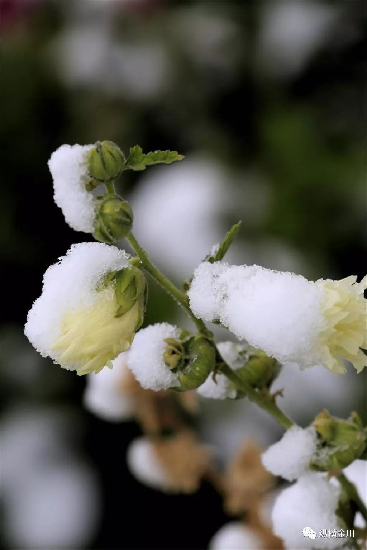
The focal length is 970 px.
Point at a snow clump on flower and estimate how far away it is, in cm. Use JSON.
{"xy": [82, 311], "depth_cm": 35.6}
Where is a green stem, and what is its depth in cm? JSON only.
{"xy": [223, 367], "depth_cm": 39.9}
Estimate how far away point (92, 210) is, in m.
0.383
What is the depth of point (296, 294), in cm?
33.6
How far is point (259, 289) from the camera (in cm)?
34.6
